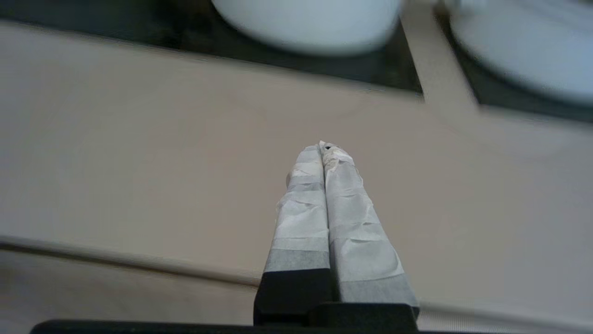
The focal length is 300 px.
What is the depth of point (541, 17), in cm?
37.1
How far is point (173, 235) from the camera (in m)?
0.215
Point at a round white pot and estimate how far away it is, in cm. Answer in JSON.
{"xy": [313, 27], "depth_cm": 37.9}
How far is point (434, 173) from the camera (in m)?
0.278
